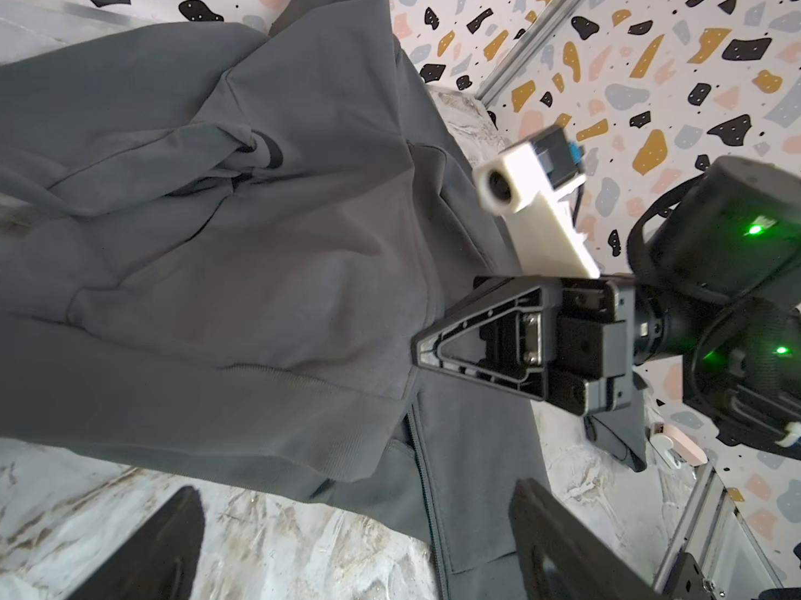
### What's the spacing between the jaw tips and the zip at (x=440, y=576)?
(A) 0.166 m
(B) 0.260 m
B

### Quick one: fingertip distance to the cloth at (x=212, y=146)?
(A) 0.265 m
(B) 0.130 m
A

